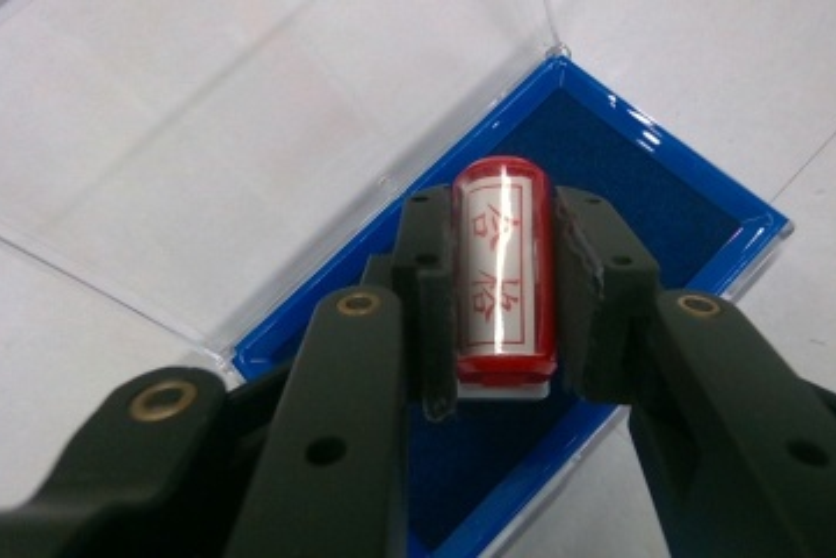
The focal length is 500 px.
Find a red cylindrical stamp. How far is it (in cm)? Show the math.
Location: (502, 201)
Opposite edges: (500, 156), (507, 386)
Span in pixels = sqrt((507 - 500)**2 + (386 - 156)**2) = 230 px
Physical span ~ 4.9 cm
Distance from the camera = focal length * physical span / span in pixels = 500 * 4.9 / 230 = 10.7 cm
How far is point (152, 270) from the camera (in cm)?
16.5
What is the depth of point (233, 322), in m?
0.157
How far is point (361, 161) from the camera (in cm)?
16.9
